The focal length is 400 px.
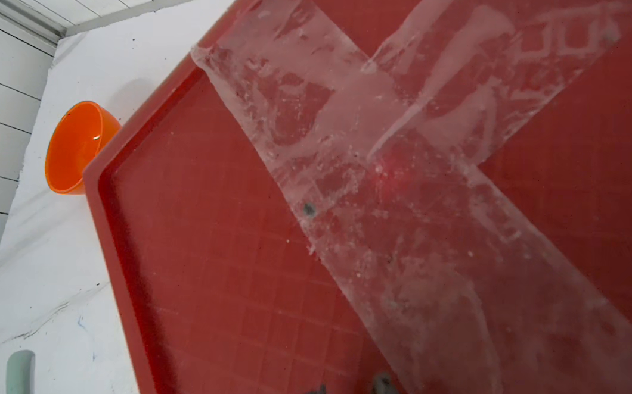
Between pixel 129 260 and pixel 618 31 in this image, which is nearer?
pixel 618 31

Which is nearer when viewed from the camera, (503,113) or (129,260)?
(503,113)

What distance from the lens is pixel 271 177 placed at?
0.468 feet

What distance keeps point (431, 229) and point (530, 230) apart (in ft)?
0.085

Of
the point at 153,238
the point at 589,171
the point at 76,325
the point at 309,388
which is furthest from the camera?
the point at 76,325

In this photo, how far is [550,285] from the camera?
9.2 cm

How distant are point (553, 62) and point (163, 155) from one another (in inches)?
5.91

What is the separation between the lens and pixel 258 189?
0.474 ft

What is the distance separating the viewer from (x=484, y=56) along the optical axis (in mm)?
112

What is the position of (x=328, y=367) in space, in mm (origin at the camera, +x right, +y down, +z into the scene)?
(4, 46, 117)

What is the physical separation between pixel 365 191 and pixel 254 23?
89 millimetres

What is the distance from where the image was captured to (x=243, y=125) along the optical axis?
0.512ft

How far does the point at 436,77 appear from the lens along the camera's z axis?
0.390 ft

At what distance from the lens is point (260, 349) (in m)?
0.130

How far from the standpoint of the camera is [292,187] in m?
0.137

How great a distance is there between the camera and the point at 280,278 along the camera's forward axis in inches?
5.19

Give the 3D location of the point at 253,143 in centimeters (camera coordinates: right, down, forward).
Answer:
(-2.2, -1.9, 15.1)

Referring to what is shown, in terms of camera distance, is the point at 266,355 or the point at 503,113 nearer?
the point at 503,113

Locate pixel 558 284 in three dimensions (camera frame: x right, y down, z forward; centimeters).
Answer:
(5.9, 2.0, 9.1)

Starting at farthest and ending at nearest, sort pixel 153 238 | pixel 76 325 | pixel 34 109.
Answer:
pixel 34 109 > pixel 76 325 > pixel 153 238

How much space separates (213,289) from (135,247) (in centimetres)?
4.6

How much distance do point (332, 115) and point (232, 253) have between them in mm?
56

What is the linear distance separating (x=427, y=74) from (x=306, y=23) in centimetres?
5.7
